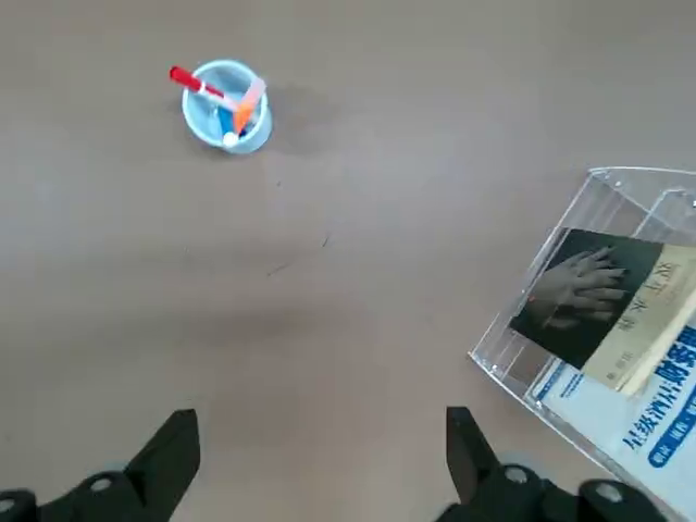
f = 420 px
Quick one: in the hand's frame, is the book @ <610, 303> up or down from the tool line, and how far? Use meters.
0.027 down
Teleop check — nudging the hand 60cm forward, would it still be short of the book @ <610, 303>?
No.
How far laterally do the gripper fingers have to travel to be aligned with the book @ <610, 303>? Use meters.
0.299 right
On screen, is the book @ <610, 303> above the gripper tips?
Yes.
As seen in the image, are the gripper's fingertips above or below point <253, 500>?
Above.
